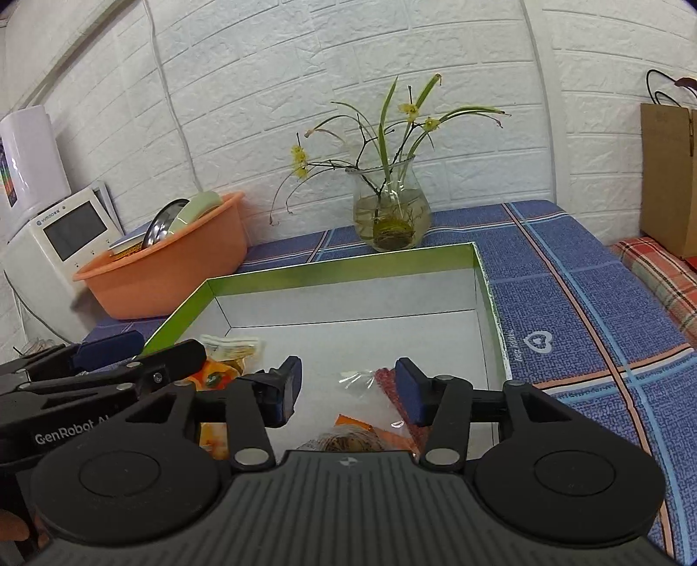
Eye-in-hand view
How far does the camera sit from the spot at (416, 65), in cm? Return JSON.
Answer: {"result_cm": 41.6}
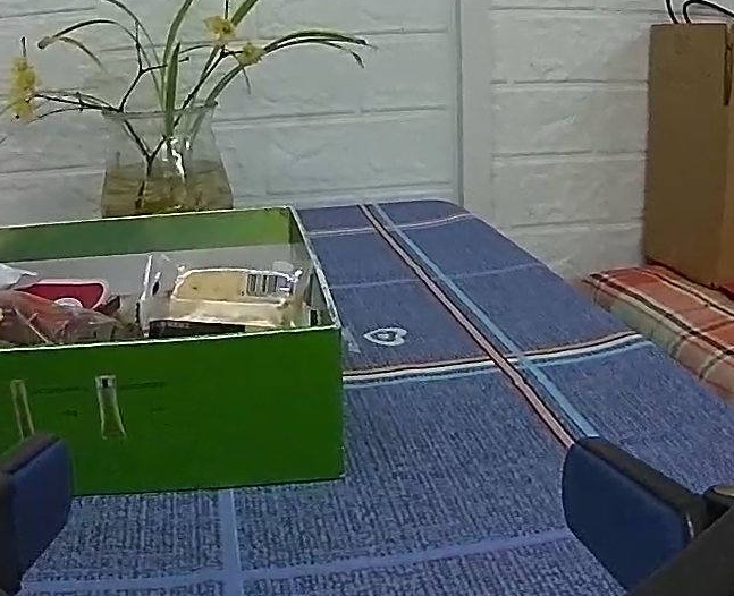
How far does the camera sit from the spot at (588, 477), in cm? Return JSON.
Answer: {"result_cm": 12.3}
